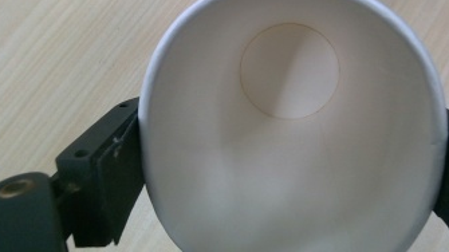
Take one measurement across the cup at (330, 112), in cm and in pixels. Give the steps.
Actual size ≈ 7.7 cm
Endpoints: (138, 112), (445, 112)
Size in the image = 445 - 138 = 307 px
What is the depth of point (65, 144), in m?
0.21
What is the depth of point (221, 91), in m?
0.12
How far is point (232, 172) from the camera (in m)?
0.11
